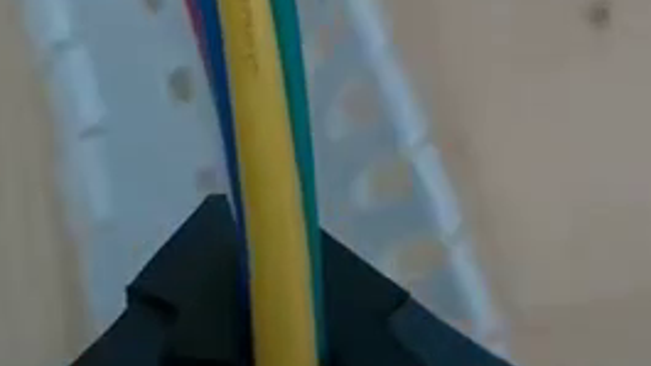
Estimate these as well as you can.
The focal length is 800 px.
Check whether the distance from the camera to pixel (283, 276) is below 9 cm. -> yep
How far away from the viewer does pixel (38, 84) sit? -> approx. 17.1 cm
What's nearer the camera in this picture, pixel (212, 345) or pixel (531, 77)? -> pixel (212, 345)
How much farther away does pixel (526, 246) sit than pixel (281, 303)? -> approx. 12.3 cm
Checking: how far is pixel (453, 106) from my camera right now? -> approx. 19.5 cm
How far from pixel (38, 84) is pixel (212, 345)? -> approx. 12.3 cm
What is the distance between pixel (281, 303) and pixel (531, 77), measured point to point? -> approx. 14.9 cm
